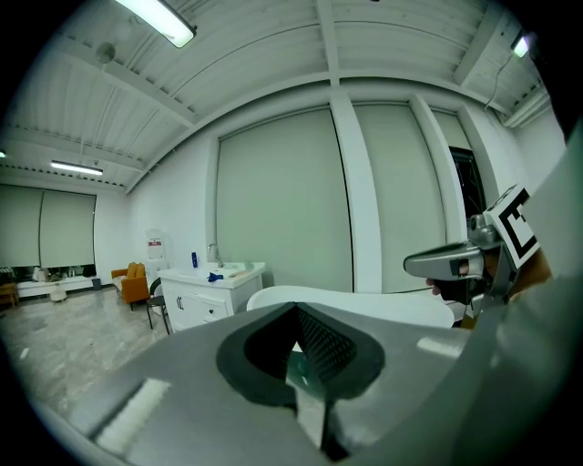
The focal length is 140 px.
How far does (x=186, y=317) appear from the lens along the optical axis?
913mm

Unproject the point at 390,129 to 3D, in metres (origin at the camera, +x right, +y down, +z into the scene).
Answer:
(1.000, -1.088, 1.041)

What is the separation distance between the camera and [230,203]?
59.18 inches

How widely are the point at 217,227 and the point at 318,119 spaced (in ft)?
5.64

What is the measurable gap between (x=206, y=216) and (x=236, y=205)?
1.261 ft

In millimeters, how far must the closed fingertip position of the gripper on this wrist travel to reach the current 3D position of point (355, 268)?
1140

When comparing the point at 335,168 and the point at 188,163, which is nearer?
the point at 335,168

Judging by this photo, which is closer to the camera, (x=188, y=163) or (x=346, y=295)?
(x=346, y=295)

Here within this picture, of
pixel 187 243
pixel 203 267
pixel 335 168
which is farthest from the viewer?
pixel 187 243

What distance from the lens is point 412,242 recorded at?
40.39 inches

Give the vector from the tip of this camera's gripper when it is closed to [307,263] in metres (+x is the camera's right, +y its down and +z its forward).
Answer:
(0.121, 0.221, 1.161)

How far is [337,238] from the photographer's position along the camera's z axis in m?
1.20

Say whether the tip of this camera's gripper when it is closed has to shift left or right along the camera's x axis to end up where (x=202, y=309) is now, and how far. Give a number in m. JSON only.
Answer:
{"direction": "left", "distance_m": 0.691}

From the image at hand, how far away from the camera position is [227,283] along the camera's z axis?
2.551ft

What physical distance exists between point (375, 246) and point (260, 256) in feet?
3.56

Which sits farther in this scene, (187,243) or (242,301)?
(187,243)

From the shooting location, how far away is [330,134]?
3.959ft

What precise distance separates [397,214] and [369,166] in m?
0.50

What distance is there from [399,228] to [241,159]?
6.023 ft

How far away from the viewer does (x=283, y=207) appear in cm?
133.3

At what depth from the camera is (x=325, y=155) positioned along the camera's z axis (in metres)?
1.22

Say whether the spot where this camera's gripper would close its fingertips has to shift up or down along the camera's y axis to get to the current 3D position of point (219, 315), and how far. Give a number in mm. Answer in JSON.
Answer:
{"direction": "down", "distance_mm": 509}

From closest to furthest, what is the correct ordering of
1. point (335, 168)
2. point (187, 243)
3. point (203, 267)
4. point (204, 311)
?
point (204, 311), point (335, 168), point (203, 267), point (187, 243)

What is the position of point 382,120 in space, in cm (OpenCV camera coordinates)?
(93.8, -121.2, 105.7)

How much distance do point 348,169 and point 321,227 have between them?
21.89 inches

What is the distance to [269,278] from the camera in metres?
1.37

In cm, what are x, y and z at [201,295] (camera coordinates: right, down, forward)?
(-66.5, 44.2, 84.0)
